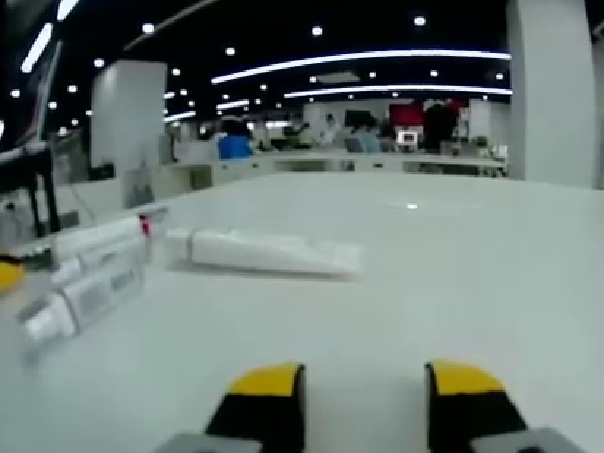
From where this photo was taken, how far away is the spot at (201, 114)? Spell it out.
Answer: five hundred fifty-five centimetres
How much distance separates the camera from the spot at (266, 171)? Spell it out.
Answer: two hundred eighty centimetres
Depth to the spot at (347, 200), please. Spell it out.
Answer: sixty-five centimetres
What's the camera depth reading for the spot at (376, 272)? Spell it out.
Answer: twenty-seven centimetres
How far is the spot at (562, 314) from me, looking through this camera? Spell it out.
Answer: sixteen centimetres
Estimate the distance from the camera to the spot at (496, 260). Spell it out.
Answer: twenty-seven centimetres
